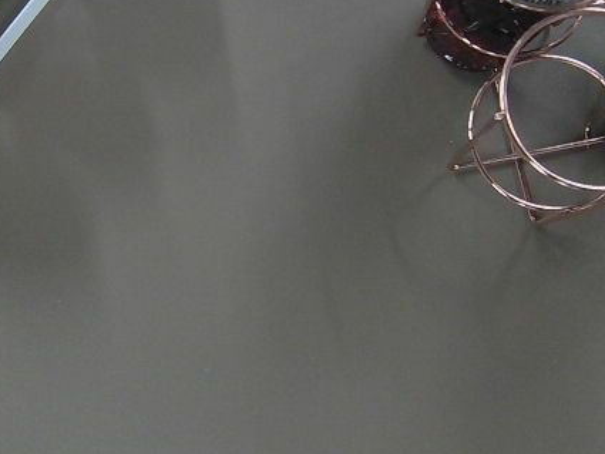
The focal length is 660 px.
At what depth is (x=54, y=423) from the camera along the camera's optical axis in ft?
1.266

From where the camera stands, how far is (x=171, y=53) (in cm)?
42.0

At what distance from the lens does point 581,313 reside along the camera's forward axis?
0.398m

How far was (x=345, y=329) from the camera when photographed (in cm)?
39.5

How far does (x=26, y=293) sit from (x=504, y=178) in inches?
11.77

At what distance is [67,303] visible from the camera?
0.396 m

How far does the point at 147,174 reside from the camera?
0.408 m

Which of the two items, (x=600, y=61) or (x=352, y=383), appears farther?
(x=600, y=61)

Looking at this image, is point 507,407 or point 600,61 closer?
point 507,407

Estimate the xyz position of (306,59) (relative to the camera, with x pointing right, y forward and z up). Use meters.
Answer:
(0.003, 0.420, 0.107)

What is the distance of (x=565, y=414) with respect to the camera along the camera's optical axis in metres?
0.390

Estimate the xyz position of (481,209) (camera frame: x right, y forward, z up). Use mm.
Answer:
(109, 407, 11)

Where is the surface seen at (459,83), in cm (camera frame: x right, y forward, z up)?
(9.9, 41.8, 9.1)

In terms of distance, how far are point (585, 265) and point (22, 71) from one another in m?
0.371

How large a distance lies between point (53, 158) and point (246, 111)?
0.124 meters

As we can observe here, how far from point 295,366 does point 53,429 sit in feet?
0.475

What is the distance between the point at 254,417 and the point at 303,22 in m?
0.247

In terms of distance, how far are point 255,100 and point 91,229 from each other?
0.424 feet

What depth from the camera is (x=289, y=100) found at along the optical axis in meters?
0.416

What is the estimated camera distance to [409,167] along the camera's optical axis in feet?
1.346
